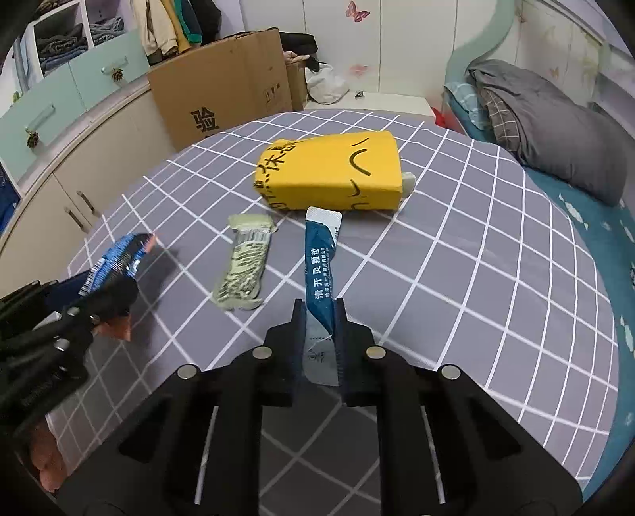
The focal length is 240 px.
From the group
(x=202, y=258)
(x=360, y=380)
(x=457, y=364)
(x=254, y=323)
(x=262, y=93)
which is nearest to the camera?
(x=360, y=380)

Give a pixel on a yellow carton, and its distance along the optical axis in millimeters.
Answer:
(333, 171), 135 millimeters

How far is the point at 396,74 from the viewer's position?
1.07 m

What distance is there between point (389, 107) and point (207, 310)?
1202 mm

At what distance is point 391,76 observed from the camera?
1089 millimetres

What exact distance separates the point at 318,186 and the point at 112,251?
13.6cm

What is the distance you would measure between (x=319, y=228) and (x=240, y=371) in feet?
0.31

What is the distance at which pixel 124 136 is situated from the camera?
0.61 metres

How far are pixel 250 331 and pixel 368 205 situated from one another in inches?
3.99

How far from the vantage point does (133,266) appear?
11.6cm

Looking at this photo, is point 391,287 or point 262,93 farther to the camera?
point 262,93

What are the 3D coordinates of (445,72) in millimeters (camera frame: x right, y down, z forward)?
(698, -949, 972)

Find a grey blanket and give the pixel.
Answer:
(548, 123)

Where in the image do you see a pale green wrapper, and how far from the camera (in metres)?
(244, 270), 0.143 metres

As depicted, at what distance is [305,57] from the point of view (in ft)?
3.07

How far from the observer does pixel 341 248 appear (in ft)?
0.51

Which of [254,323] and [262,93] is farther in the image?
[262,93]

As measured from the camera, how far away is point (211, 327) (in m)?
0.13

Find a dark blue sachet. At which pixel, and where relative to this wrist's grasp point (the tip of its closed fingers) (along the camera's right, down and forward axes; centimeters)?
[320,262], offset (0.0, -2.6, 0.4)

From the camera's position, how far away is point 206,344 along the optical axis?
122 mm

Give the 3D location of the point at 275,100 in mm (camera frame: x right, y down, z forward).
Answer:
(-164, -541, 799)
